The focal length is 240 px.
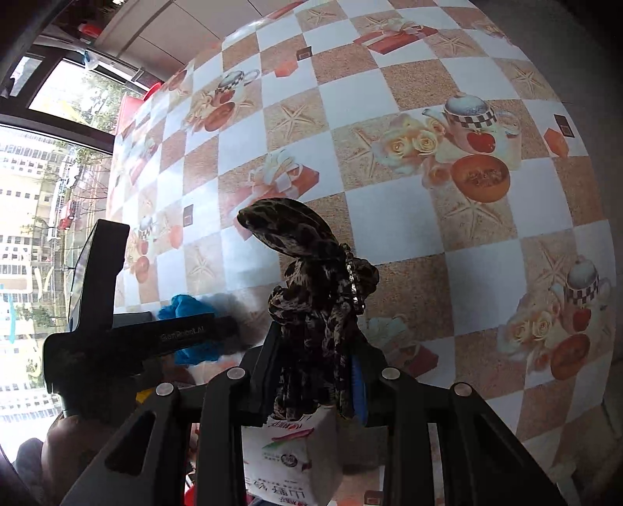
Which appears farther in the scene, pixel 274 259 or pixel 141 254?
pixel 141 254

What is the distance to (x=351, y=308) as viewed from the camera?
9.9cm

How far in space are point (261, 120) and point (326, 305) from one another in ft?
0.711

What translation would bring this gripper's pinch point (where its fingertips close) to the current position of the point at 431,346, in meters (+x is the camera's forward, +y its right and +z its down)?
(0.026, 0.085, 0.022)

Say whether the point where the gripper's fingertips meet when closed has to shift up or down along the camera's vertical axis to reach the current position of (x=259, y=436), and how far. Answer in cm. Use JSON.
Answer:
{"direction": "down", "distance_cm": 8.7}

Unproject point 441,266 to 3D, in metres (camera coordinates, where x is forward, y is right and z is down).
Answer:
(0.155, 0.091, 0.000)

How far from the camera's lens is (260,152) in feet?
0.711

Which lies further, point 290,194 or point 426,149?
point 290,194

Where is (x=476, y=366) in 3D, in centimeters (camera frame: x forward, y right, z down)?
(14.0, 12.3, 7.6)

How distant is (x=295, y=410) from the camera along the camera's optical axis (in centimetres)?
9.7

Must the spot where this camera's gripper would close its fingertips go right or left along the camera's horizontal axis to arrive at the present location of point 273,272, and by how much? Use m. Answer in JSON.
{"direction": "left", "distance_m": 0.036}

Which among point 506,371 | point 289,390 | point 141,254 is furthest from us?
point 141,254

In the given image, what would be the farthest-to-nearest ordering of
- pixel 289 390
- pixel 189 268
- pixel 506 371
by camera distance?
pixel 189 268 → pixel 506 371 → pixel 289 390

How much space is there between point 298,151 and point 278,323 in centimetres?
16.0

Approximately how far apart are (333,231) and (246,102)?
196 mm

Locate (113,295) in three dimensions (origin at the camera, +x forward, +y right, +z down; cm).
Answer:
(10.3, -11.7, 1.7)

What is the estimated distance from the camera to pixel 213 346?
0.654ft

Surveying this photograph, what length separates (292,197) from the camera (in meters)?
0.201

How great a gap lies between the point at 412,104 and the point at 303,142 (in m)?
0.106

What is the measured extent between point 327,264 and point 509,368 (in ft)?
0.553

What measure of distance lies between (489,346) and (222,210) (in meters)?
0.272

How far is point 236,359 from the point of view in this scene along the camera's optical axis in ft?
0.719

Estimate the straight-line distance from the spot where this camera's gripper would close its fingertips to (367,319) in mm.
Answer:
59

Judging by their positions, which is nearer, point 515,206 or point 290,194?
point 515,206

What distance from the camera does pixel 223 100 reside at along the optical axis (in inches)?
9.62

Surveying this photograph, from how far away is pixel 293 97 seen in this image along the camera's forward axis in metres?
0.205

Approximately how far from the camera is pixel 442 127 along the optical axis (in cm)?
15.2
